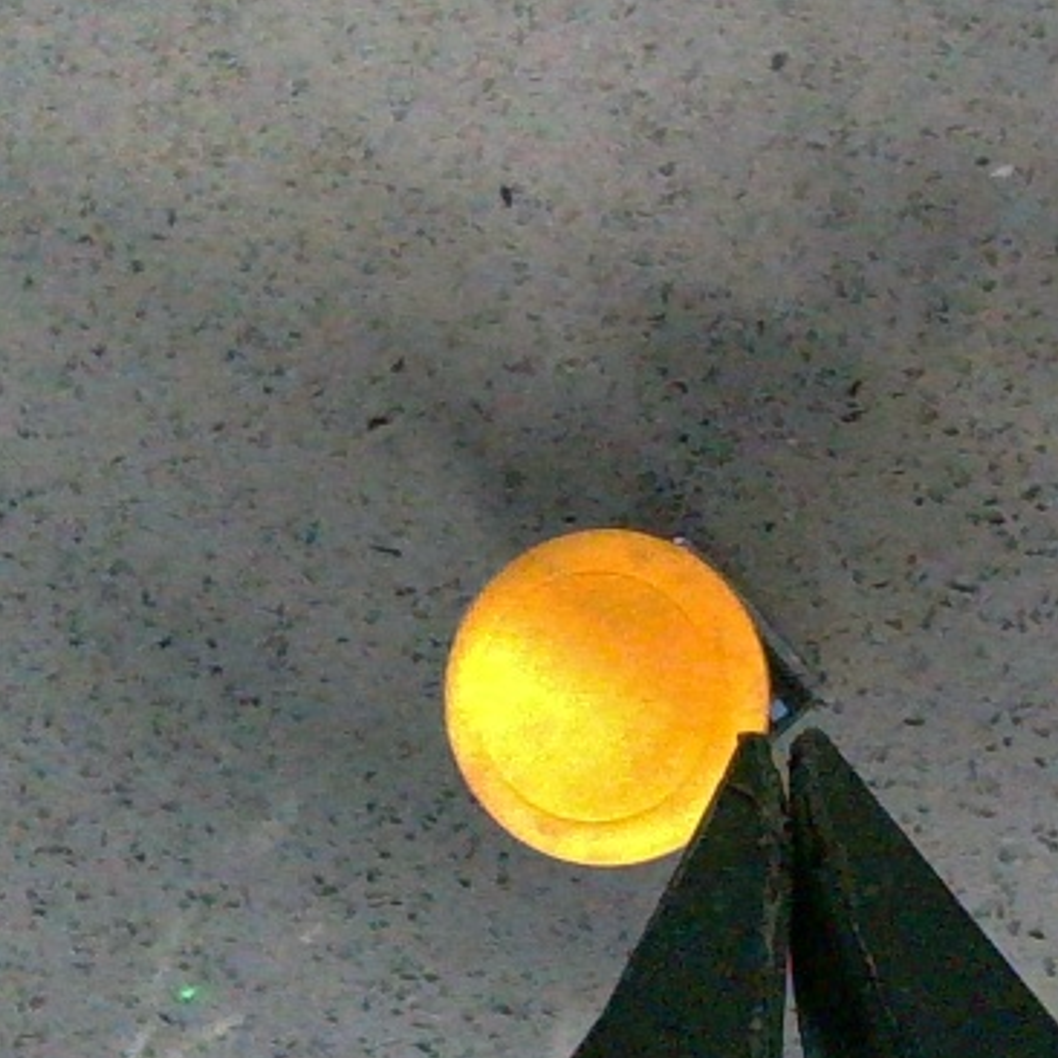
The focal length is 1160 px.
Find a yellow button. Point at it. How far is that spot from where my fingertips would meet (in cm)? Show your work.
Where the fingertips would meet: at (782, 766), depth ≈ 10.0 cm
Yellow button: at (605, 666), depth ≈ 12.9 cm
Forward = object depth − fingertip depth = 12.9 − 10.0 = 2.9 cm
Right of the fingertips ≈ -1.7 cm
Down from the fingertips ≈ -0.5 cm
Straight-line distance = √(forward² + right² + down²) = √(2.9² + (-1.7)² + (-0.5)²) = 3.4 cm
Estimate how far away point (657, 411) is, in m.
0.211
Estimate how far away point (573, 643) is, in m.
0.130
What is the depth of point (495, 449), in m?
0.215
